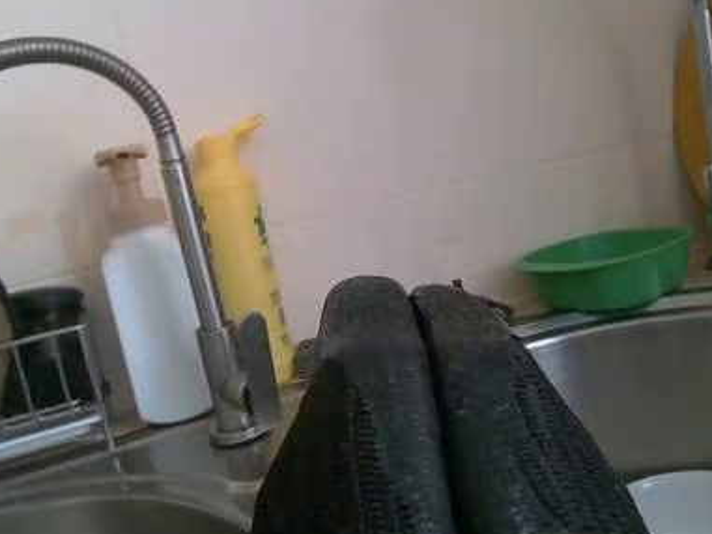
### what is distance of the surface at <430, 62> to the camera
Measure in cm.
63.3 cm.

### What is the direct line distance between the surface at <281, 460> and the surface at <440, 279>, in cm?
58.0 cm.

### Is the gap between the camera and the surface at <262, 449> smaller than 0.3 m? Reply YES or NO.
NO.

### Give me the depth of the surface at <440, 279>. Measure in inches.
25.4 in.

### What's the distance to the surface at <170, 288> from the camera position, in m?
0.503 m.

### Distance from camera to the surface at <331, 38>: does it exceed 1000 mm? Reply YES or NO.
NO.

